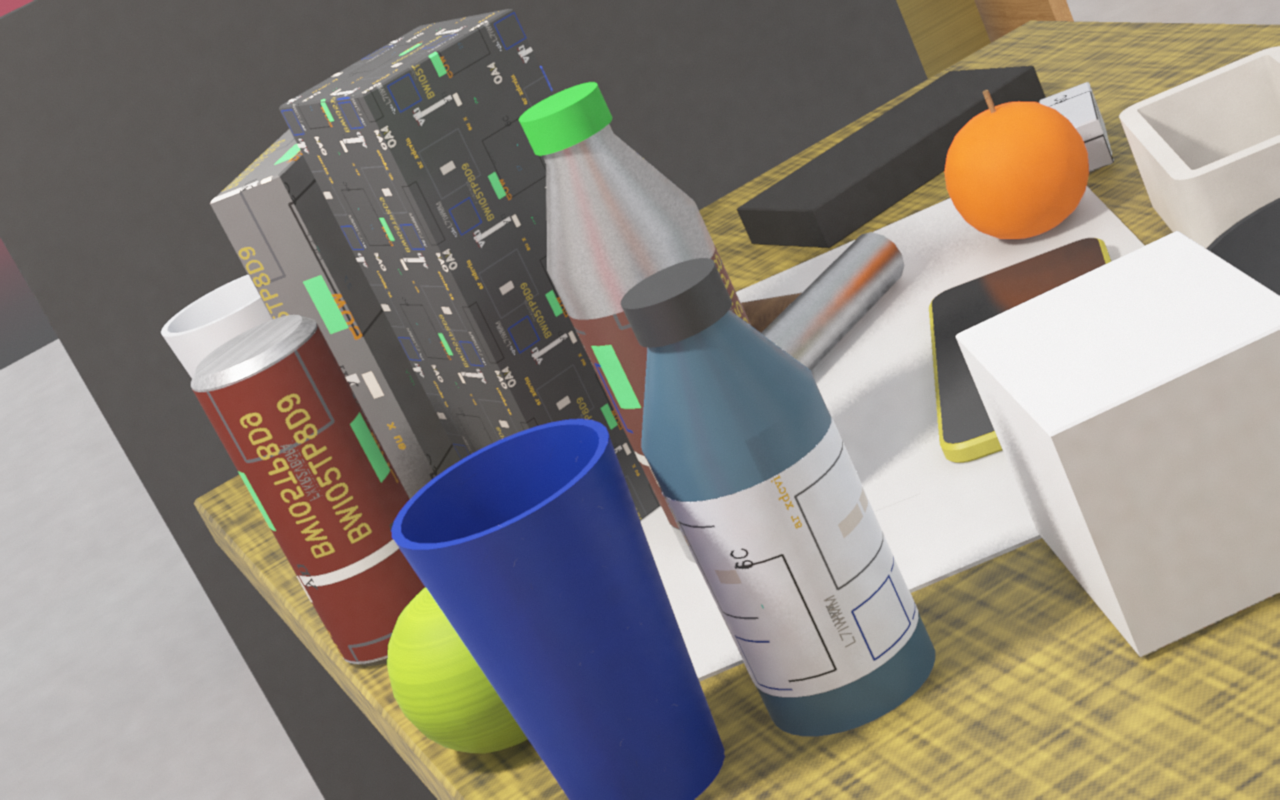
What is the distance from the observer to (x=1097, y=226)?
3.044 feet

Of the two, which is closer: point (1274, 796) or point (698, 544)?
point (1274, 796)

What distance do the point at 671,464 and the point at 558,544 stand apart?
0.139 ft

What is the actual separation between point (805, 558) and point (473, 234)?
235 mm

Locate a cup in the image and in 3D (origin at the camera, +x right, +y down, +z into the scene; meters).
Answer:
(566, 611), at (-0.021, 0.061, 0.614)

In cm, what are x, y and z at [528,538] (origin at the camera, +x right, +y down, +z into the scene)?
(-3.1, 3.9, 60.3)

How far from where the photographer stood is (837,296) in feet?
3.041

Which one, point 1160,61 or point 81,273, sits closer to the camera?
point 1160,61

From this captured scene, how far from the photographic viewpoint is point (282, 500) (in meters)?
0.811

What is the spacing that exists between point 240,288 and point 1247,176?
0.488 m

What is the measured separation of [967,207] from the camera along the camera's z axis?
0.936 metres

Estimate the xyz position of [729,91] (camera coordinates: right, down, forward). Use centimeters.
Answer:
(5.9, -20.3, 141.0)

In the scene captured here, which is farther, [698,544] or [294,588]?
[294,588]

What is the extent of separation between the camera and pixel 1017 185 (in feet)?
3.010

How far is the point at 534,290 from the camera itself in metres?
0.820

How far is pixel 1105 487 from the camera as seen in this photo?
59.2cm

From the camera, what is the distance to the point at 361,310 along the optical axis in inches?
35.23

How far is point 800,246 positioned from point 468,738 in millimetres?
441
